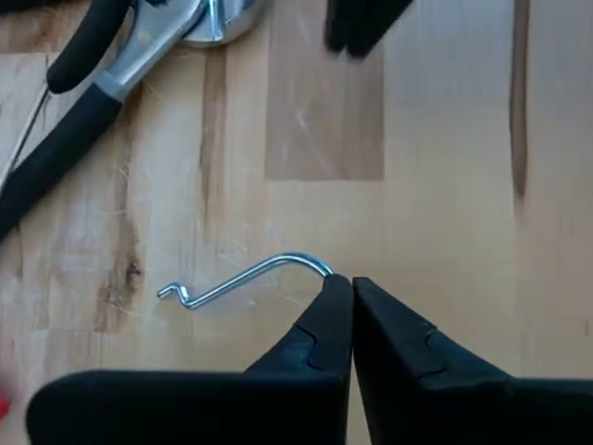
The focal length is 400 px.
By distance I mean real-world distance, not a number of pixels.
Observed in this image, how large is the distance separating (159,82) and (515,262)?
14.7 centimetres

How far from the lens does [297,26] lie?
155 mm

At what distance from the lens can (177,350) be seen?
0.464 ft

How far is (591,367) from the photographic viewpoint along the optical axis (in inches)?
4.89

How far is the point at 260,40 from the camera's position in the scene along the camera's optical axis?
0.512 ft

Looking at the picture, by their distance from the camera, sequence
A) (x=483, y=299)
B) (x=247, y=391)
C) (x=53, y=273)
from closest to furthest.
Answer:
(x=247, y=391)
(x=483, y=299)
(x=53, y=273)

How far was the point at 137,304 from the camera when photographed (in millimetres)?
146

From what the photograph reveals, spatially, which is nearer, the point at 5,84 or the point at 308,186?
the point at 308,186

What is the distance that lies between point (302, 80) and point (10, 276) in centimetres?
13.5

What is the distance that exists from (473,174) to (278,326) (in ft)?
0.28

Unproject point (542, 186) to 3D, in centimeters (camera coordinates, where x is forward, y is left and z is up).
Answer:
(13.5, -8.4, 1.2)

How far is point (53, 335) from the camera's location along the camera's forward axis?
5.83 inches

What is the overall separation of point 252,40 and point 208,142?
1.75 inches

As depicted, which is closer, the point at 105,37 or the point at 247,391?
the point at 247,391

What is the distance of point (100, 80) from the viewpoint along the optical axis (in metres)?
0.15

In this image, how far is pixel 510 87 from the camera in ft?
0.46

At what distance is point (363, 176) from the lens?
143 millimetres

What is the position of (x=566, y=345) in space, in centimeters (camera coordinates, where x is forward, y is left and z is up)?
(12.6, -8.7, -4.0)

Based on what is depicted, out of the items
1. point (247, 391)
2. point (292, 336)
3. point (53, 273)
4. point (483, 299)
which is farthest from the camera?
point (53, 273)

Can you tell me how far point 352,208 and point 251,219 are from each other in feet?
0.12

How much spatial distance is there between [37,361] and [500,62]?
202mm

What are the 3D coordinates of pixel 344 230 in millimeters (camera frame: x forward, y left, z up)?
(140, -17, -3)

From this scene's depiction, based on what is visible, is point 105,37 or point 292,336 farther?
point 105,37
